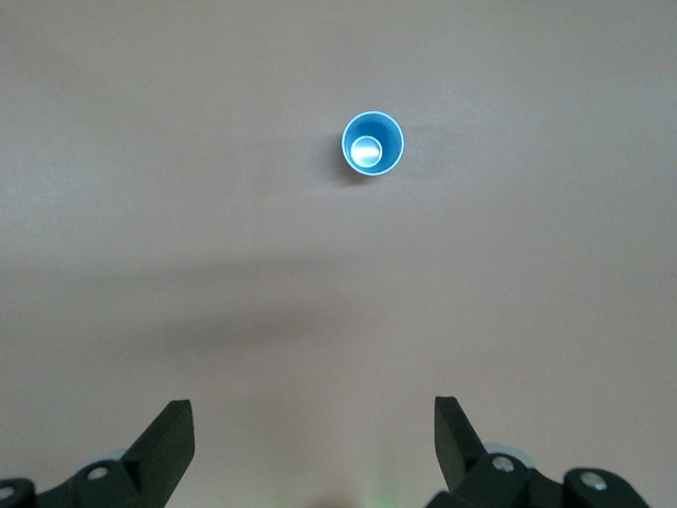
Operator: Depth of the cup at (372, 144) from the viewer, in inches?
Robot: 24.4 inches from the camera.
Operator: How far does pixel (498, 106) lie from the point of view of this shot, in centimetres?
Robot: About 61.6 centimetres.
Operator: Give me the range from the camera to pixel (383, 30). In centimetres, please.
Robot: Pixel (383, 30) sits about 59.9 centimetres away.
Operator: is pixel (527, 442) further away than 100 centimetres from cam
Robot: No
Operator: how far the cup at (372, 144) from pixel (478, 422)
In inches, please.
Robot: roughly 19.4 inches
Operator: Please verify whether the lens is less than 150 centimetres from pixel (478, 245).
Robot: Yes
